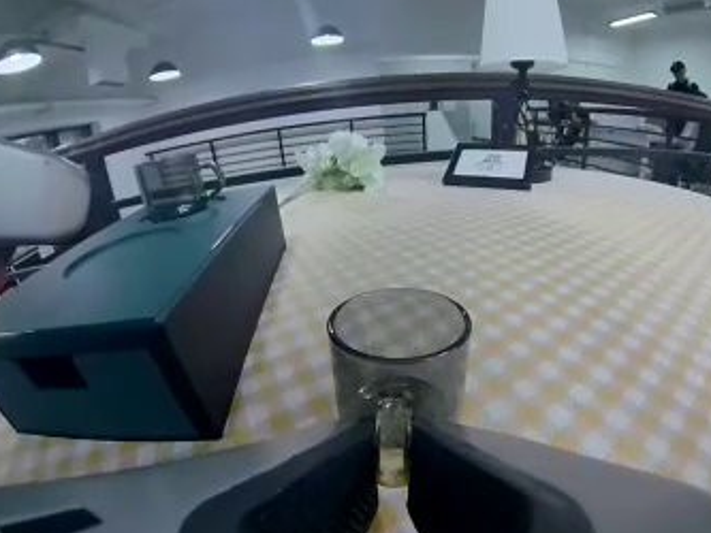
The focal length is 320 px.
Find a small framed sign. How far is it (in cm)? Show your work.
Pixel: (475, 165)
Edges: (450, 164), (529, 169)
Size in pixels = √((529 − 450)² + (169 − 164)²) = 79 px
True size ≈ 13.5 cm
Depth = focal length × true size / size in pixels = 320 × 13.5 / 79 = 54.7 cm
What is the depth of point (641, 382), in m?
0.129
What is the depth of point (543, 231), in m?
0.320
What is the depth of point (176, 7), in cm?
297.6
